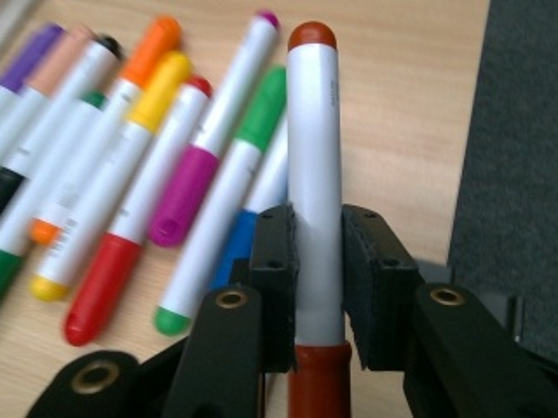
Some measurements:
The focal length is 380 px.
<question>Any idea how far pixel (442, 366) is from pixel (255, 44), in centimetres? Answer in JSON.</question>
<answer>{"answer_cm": 18}</answer>
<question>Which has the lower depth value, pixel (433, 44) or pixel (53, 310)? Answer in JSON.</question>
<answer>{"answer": "pixel (53, 310)"}</answer>
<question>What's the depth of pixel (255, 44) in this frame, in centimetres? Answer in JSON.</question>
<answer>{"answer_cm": 20}</answer>
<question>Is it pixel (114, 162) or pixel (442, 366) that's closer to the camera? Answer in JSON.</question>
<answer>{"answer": "pixel (442, 366)"}</answer>
